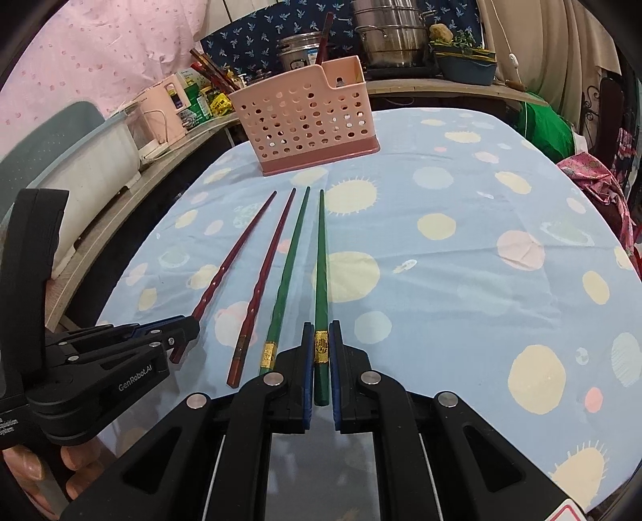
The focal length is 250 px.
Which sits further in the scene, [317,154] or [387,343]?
[317,154]

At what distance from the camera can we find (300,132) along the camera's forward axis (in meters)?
0.30

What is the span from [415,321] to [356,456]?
0.09 metres

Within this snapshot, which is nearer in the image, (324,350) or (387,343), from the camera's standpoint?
(324,350)

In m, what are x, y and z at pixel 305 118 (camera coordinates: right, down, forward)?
(-0.024, -0.204, 0.291)

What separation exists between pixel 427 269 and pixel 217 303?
6.99 inches

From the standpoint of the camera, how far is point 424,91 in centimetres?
56.4

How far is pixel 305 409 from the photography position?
6.7 cm

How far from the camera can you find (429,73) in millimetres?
624

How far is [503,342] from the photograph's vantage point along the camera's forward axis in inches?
4.75

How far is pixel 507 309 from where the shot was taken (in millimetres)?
132

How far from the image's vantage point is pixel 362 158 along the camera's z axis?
1.016 ft

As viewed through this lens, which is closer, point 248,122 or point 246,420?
point 246,420

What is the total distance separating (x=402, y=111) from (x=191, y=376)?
23.22 inches

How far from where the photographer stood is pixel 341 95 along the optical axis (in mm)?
262

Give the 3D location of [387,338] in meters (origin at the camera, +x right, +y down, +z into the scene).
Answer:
(0.041, 0.044, 0.149)

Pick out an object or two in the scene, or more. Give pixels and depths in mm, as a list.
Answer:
- pink holder (304, 116): 290 mm
